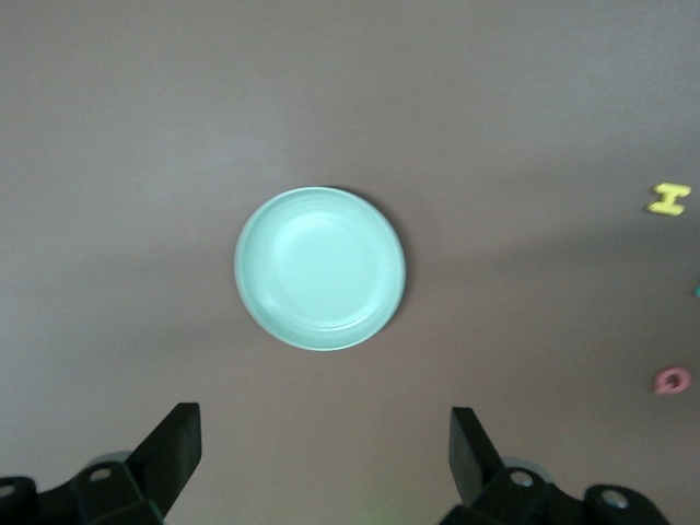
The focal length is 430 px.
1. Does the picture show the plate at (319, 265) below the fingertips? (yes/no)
No.
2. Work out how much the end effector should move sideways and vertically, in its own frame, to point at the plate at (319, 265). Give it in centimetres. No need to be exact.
Shift 3 cm to the left and 3 cm up.
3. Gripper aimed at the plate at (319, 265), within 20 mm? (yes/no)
no
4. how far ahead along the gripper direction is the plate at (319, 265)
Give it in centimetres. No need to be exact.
Roughly 36 cm ahead of the tips.
